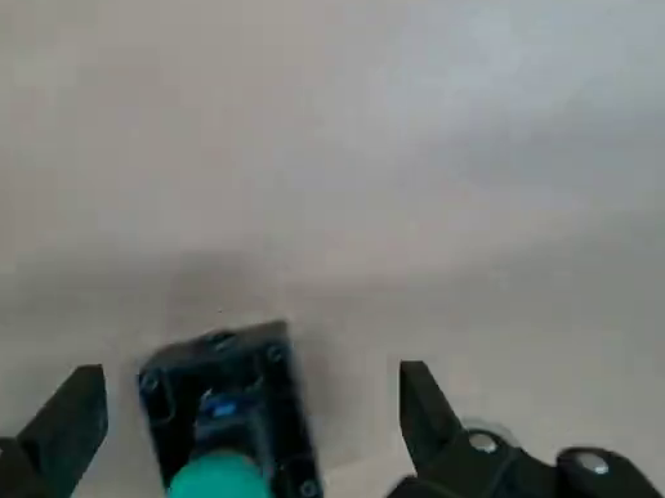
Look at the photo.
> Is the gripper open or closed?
The gripper is open.
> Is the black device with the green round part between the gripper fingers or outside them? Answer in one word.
Between
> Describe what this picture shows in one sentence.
A black box-like device with a round green top sits on a pale surface between the two black fingers of a gripper.
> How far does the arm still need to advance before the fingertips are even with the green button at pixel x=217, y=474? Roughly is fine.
0.03 m
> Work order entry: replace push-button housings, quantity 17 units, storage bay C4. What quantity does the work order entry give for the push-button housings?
17 units
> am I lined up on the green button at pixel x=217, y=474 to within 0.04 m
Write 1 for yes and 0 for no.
0
